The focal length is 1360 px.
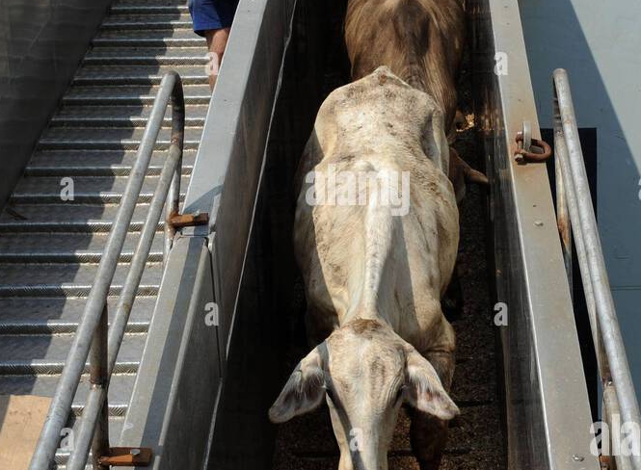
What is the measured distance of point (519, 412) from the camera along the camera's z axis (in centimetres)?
594

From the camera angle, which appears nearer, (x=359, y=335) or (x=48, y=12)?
(x=359, y=335)

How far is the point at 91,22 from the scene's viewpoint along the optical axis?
9854 millimetres

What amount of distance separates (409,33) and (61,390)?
4.24 meters

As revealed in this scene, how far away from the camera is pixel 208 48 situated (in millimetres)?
8632

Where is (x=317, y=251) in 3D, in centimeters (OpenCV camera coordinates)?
(-1, 8, 636)

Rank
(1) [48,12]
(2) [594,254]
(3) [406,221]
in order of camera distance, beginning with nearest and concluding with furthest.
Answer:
(2) [594,254] → (3) [406,221] → (1) [48,12]

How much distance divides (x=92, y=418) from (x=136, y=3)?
648 centimetres

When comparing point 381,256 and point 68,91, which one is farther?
point 68,91

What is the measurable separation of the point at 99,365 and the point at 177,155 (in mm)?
1427

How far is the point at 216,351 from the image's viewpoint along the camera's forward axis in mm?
5592

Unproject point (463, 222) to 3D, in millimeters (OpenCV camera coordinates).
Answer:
(923, -78, 8783)

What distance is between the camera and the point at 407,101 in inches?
276

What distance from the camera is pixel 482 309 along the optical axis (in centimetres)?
798

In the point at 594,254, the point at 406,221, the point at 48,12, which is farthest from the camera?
the point at 48,12

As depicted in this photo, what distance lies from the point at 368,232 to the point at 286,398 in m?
0.95

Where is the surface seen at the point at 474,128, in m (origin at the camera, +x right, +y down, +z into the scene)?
(1.04, -0.72, 9.19)

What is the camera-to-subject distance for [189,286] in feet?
17.1

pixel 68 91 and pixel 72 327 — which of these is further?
pixel 68 91

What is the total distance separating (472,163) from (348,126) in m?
2.40

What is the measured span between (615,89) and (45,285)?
5058 mm

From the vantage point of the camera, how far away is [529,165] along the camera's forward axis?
6226mm

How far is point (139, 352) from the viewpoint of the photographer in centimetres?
678
